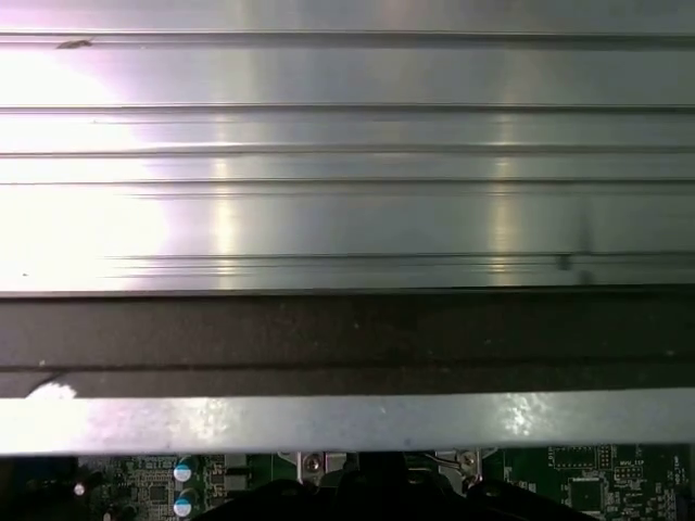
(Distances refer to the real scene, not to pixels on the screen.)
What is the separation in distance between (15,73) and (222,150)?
11.0 centimetres

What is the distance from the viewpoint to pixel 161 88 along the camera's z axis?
0.23 m

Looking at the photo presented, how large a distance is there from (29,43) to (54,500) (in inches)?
8.81

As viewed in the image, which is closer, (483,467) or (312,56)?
(483,467)

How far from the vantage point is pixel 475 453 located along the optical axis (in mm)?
194

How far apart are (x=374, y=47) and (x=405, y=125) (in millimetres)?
45

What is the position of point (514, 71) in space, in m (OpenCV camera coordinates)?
(0.088, -0.103, 0.224)

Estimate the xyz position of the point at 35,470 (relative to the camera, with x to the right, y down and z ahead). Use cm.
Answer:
(-13.5, 8.9, 18.5)

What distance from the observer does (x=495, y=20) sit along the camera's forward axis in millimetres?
219

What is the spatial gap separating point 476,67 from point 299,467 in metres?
0.22

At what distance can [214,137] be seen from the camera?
23.0cm

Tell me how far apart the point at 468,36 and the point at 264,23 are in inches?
4.24

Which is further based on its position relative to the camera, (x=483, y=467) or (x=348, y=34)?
(x=348, y=34)

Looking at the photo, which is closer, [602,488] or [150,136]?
[602,488]

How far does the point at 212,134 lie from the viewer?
230 millimetres

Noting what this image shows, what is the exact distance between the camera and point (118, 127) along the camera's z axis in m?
0.23

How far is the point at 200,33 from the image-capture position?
0.745ft

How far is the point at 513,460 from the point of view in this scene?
0.20m

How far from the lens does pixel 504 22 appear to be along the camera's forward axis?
0.717 ft

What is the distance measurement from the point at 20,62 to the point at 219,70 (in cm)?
10.1

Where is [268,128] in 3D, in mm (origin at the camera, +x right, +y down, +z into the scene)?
(-41, -74, 229)
